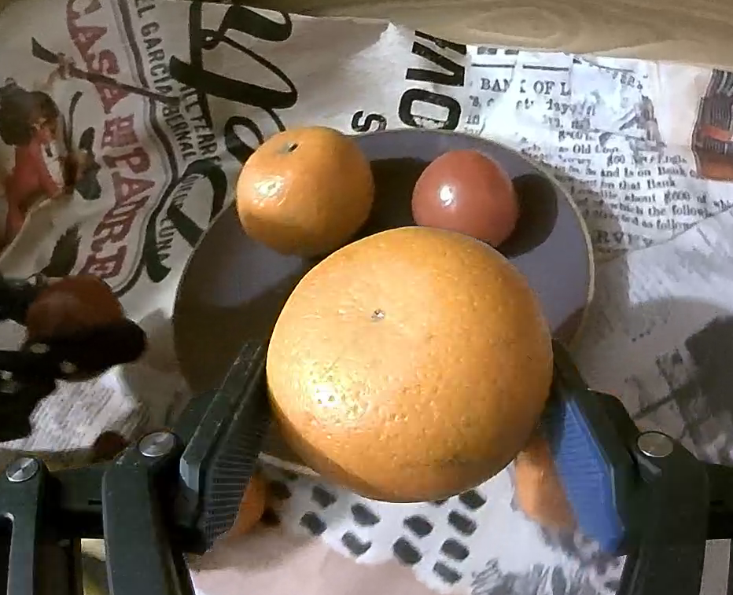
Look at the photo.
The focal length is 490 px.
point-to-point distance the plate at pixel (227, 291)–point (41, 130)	24.4 cm.
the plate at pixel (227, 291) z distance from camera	24.0 cm.
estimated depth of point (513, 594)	13.8 cm.
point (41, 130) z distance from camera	31.4 cm.
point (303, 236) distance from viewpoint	21.7 cm.
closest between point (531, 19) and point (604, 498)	Point (604, 498).
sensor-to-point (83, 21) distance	24.7 cm.
